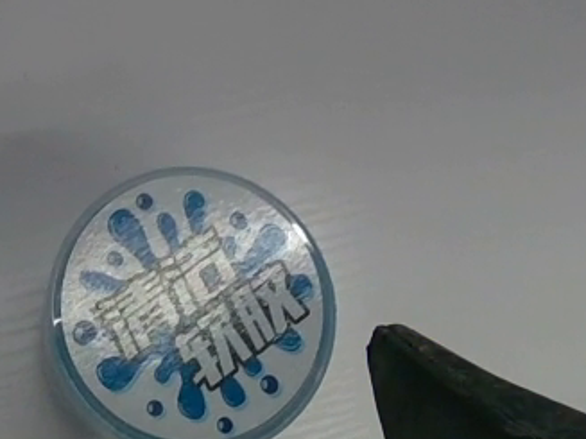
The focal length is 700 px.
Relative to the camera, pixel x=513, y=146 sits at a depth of 27.4cm.
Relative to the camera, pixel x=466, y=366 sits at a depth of 11.8cm.
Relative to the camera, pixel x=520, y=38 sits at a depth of 29.0cm.
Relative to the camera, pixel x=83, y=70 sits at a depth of 22.3cm.
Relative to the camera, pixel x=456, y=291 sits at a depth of 24.8cm.
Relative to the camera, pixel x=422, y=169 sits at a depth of 25.7cm.
